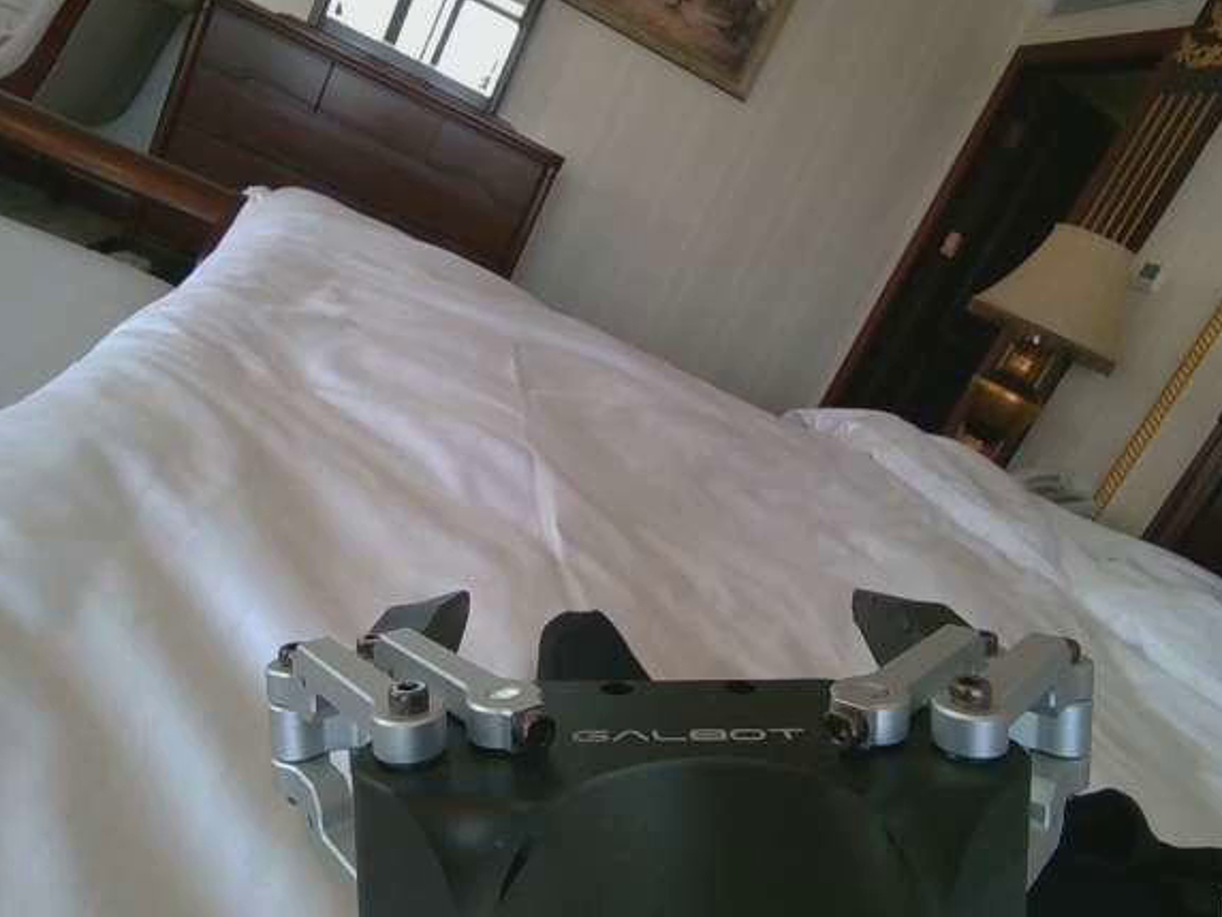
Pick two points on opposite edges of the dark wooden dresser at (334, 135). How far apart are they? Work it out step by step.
True size ≈ 112.4 cm
Edge pixels: (180, 68), (532, 222)
Size in the image = √((532 - 180)² + (222 - 68)²) = 384 px
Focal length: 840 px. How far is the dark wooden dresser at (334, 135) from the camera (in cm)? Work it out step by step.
Depth = focal length × true size / size in the image = 840 × 112.4 / 384 = 245.9 cm
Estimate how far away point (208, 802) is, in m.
0.247
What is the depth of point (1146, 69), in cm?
283.7
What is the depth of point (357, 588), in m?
0.379
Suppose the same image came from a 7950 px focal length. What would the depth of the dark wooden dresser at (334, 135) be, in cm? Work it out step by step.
Depth = focal length × true size / size in the image = 7950 × 112.4 / 384 = 2327.0 cm
